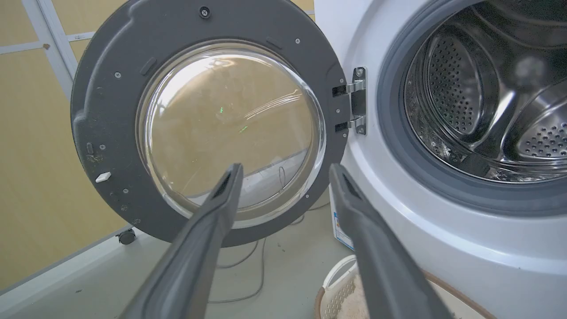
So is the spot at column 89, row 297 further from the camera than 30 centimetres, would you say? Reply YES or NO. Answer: YES
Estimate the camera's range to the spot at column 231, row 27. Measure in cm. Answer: 30.7 centimetres.
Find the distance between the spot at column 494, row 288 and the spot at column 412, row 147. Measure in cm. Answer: Approximately 27.4 centimetres.
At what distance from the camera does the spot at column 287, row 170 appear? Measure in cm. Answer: Depth: 40.3 centimetres.
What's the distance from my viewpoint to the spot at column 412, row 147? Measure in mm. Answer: About 429 millimetres.
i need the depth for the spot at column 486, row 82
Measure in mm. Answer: The spot at column 486, row 82 sits about 538 millimetres away.
